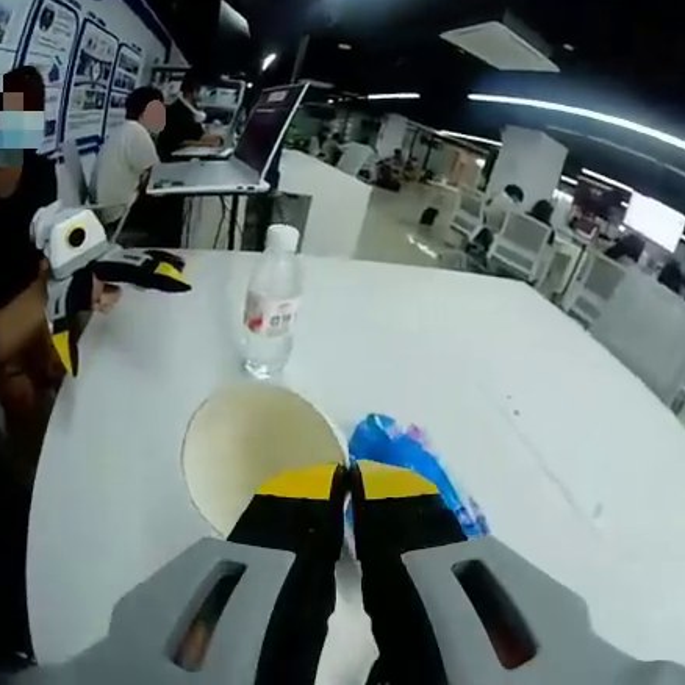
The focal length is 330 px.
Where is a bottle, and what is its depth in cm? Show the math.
Pixel: (271, 304)
Endpoints: (246, 295), (299, 305)
Size in pixels = √((299 - 246)² + (305 - 295)²) = 54 px
Physical size ≈ 5.5 cm
Depth = focal length · physical size / size in pixels = 330 · 5.5 / 54 = 33.6 cm
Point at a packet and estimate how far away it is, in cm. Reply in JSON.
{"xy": [390, 444], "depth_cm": 25.1}
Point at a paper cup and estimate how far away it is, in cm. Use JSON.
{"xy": [261, 457], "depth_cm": 12.4}
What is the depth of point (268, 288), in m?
0.33
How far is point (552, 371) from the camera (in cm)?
55.7
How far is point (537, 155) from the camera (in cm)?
390.0
